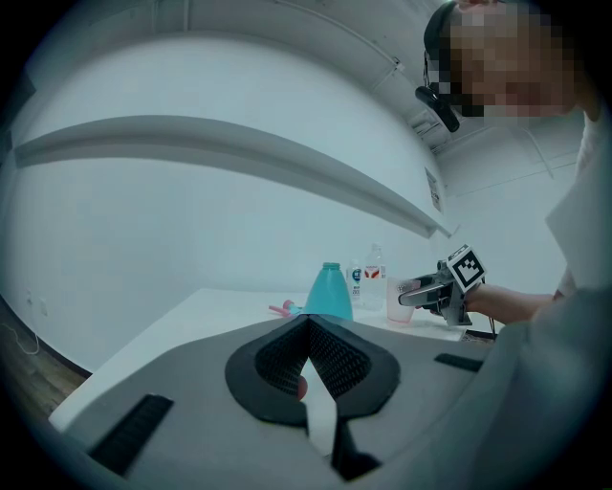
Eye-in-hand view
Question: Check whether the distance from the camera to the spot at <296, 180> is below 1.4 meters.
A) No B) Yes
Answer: B

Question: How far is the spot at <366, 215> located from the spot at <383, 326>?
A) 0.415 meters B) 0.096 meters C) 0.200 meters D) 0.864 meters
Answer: D

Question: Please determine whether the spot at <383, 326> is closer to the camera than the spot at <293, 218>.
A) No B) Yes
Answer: B

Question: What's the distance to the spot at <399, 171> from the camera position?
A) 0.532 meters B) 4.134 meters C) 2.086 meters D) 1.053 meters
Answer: D

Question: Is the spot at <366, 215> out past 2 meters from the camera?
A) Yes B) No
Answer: B

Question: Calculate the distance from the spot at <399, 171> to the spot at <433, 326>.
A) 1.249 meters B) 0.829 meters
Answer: A

